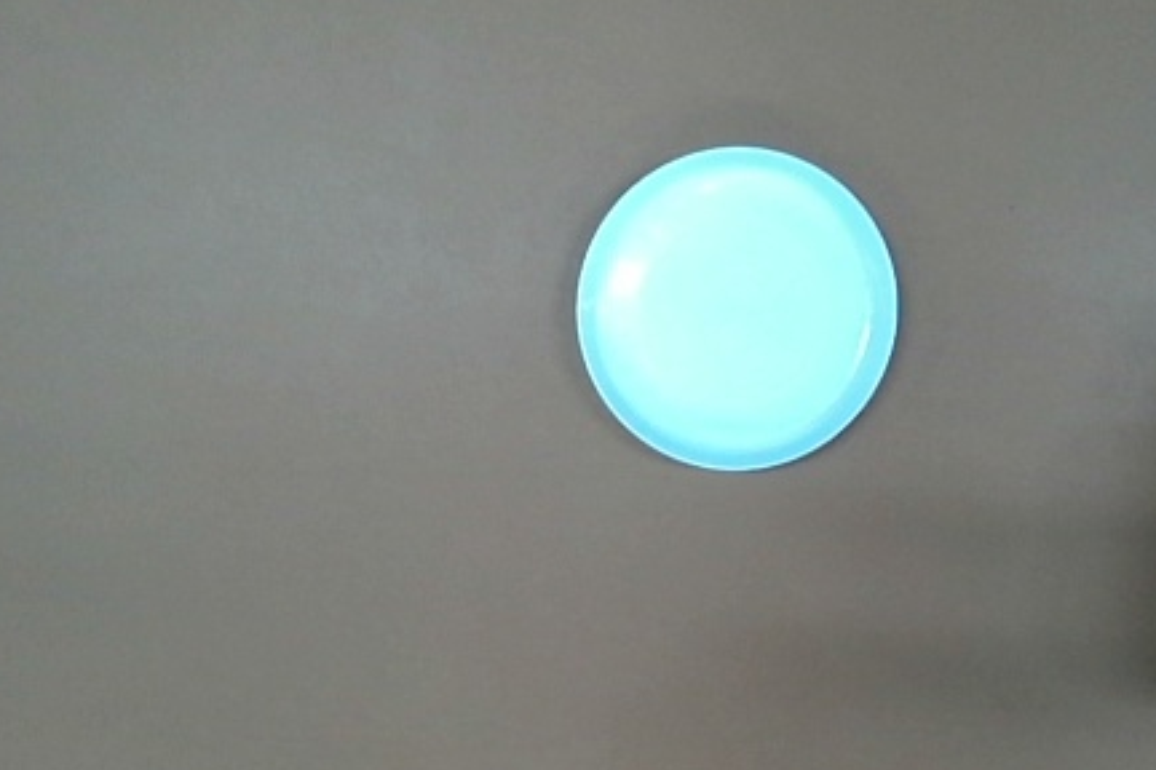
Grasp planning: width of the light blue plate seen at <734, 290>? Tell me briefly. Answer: About 18.4cm.
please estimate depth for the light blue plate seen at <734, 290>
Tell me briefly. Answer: 61.1cm.
